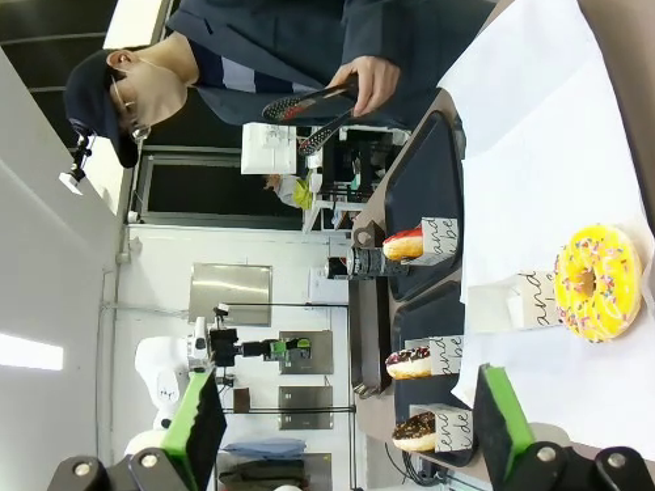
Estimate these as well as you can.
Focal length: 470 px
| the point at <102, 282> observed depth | 340.6 centimetres |
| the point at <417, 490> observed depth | 100.2 centimetres |
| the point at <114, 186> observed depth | 366.7 centimetres |
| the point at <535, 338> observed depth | 41.9 centimetres |
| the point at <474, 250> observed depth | 54.3 centimetres |
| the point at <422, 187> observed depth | 80.9 centimetres |
